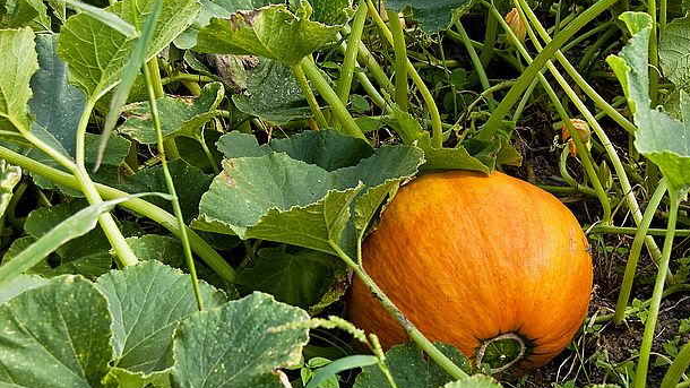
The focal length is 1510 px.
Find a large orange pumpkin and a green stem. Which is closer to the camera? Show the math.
Large orange pumpkin: at (477, 268), depth: about 156.4 cm
Green stem: at (595, 132), depth: about 192.0 cm
Depths: 156.4 < 192.0
Answer: large orange pumpkin
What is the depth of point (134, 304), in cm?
140.3
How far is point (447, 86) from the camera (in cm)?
201.7
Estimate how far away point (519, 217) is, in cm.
159.3
